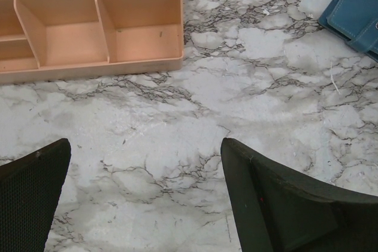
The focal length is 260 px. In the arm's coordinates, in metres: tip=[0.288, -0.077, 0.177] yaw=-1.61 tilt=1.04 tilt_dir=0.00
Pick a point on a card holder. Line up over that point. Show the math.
Card holder: at (368, 19)
Spot straight below the gripper: (159, 148)
Gap right in the picture ≈ 0.245 m
Gap up in the picture ≈ 0.146 m
Picture right, in the arm's axes = (cos(yaw), sin(yaw)) = (cos(-1.61), sin(-1.61)) = (-0.039, -0.999)
Picture up, in the arm's axes = (-sin(yaw), cos(yaw)) = (0.999, -0.039)
Move = gap right · picture right + gap up · picture up = 0.245 · (-0.039, -0.999) + 0.146 · (0.999, -0.039) = (0.136, -0.250) m
Target = tip + move = (0.288, -0.077) + (0.136, -0.250) = (0.424, -0.327) m
Length of the move = √(0.136² + (-0.250)²) = 0.285 m
Lined up to begin with (within 0.02 m)? 0.285 ≥ 0.02, so no
